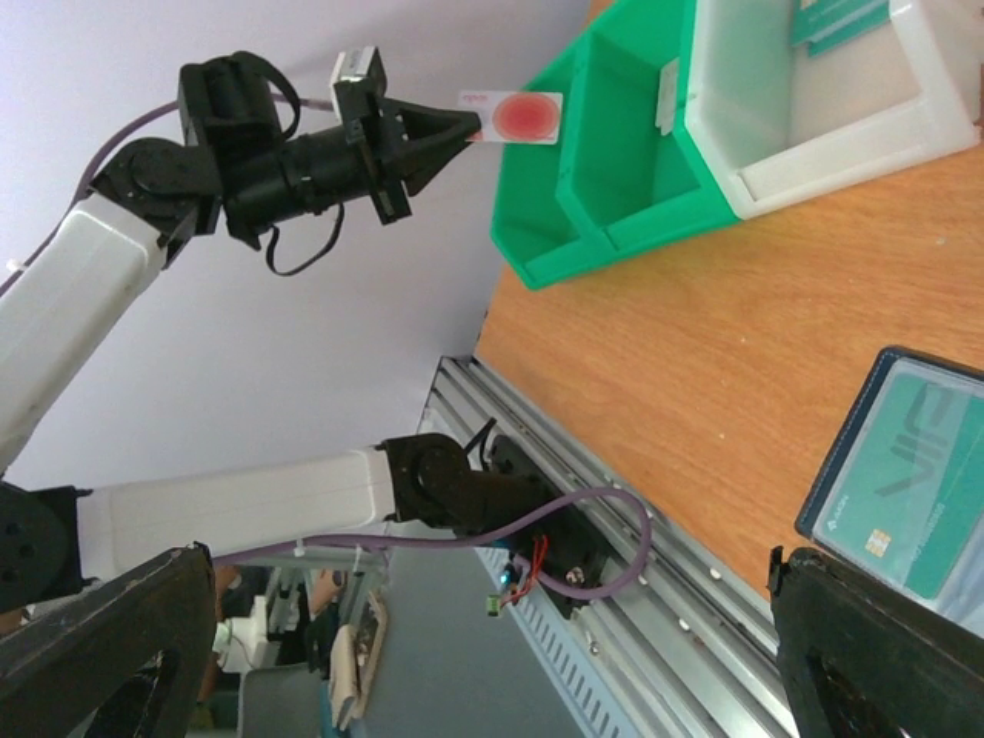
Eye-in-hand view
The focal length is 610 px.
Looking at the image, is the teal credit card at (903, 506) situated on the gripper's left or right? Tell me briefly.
Going by the photo, right.
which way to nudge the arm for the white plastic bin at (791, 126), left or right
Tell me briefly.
Going by the photo, right.
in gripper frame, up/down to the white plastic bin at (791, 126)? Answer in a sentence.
It's 4.3 cm up.
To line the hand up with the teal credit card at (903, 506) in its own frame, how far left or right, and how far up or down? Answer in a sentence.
To line the gripper up with the teal credit card at (903, 506) in its own frame, it should move 18.2 cm right and 10.0 cm down.
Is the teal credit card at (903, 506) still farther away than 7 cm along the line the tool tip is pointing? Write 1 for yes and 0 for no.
1
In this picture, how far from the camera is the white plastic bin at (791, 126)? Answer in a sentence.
The camera is 36.7 cm from the white plastic bin at (791, 126).
